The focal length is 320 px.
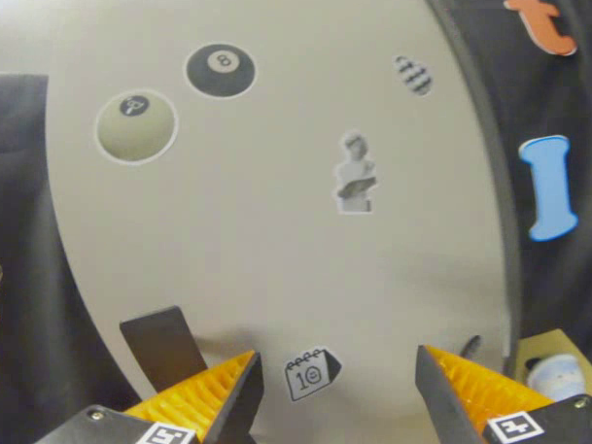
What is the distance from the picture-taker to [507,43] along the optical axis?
554 millimetres

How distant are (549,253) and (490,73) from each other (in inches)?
22.11

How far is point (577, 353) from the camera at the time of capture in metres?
0.524

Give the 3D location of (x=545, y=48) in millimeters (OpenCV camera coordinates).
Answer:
(622, -540, 509)

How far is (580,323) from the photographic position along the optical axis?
2.043ft

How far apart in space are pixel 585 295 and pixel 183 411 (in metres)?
1.022

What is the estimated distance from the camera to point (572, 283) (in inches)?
24.50

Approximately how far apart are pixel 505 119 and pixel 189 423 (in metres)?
0.845

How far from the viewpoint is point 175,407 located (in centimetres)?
8.3

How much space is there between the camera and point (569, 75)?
505mm

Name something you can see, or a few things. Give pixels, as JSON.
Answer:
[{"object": "white cabinet door", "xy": [271, 256]}]

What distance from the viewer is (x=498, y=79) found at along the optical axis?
595 mm

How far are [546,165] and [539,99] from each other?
0.650 feet

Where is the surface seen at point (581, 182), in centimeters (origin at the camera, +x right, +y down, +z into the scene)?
(71.7, -12.8, 56.2)

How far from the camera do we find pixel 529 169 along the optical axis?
0.621 meters
